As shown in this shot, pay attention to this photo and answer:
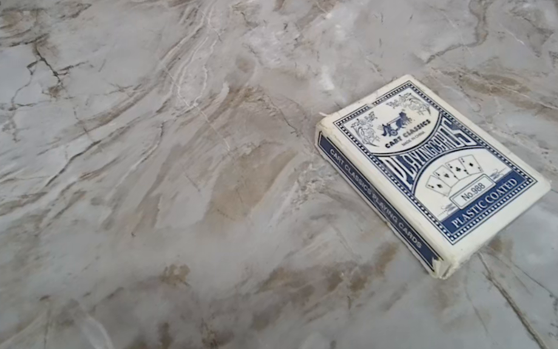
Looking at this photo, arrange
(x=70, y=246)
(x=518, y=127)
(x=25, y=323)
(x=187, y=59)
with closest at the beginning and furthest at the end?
(x=25, y=323)
(x=70, y=246)
(x=518, y=127)
(x=187, y=59)

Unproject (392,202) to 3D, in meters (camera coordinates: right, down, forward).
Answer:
(0.051, 0.012, 0.191)

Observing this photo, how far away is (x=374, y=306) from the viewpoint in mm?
183

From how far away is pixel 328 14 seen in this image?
1.004ft

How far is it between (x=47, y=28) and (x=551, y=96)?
13.83 inches

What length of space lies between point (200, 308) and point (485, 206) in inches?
5.26

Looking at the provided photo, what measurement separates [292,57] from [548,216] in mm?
168

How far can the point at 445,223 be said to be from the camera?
0.184 m

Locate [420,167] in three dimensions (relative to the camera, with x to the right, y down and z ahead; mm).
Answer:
(67, -3, 200)

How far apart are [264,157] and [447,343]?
0.389 feet

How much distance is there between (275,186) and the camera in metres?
0.217

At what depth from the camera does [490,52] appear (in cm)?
27.8

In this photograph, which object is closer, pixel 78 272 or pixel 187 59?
pixel 78 272

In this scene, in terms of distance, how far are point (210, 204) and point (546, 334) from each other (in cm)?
15.6

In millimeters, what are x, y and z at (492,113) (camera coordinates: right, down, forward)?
(124, -34, 247)

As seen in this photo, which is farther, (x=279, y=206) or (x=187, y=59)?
(x=187, y=59)

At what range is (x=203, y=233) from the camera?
0.666 feet

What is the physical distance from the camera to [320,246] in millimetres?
199

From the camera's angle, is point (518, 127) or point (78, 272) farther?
point (518, 127)

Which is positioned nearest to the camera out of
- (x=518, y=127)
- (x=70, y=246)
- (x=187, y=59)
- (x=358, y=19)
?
(x=70, y=246)

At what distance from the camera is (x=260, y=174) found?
22.2cm

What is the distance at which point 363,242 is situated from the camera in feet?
0.654

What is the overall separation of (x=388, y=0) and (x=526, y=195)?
18.3 centimetres
